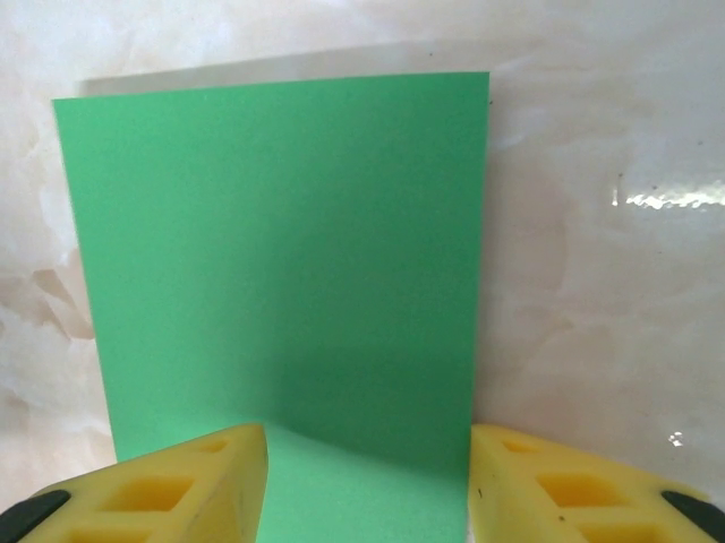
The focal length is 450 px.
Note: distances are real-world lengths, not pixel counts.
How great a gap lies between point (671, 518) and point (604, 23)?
0.243 ft

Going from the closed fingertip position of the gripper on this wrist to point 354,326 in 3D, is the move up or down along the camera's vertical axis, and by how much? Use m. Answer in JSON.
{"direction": "up", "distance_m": 0.025}

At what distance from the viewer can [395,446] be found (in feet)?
0.319

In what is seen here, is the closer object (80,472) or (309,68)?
(309,68)

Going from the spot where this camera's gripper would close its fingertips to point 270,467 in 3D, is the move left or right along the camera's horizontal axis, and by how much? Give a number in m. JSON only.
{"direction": "left", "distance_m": 0.023}

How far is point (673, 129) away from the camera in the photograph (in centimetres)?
7.2

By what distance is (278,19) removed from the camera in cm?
8.8

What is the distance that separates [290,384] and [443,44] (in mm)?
76

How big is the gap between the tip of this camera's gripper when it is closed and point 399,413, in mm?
10

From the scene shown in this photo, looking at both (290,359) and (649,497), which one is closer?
(649,497)

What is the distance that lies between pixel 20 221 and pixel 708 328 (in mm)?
162

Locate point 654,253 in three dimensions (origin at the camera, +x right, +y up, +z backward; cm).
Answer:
(5.0, 0.4, -7.6)

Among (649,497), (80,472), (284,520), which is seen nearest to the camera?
(649,497)

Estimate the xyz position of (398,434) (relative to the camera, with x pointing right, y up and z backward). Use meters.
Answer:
(0.008, -0.034, -0.096)

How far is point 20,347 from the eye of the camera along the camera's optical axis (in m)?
0.132

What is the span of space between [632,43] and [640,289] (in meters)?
0.041

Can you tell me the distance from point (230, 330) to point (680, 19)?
0.101m

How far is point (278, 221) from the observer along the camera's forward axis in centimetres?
9.2

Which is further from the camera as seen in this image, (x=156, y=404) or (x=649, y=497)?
(x=156, y=404)

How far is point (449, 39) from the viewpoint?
0.260ft

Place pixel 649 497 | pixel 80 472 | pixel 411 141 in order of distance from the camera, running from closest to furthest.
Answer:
pixel 649 497, pixel 411 141, pixel 80 472

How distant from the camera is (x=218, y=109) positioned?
89 mm

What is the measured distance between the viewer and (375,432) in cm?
9.8

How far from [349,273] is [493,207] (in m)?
0.031

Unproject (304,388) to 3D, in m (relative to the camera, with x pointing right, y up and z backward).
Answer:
(-0.013, -0.025, -0.100)

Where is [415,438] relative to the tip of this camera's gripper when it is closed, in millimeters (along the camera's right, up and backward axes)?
(11, 0, -2)

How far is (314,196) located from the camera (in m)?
0.089
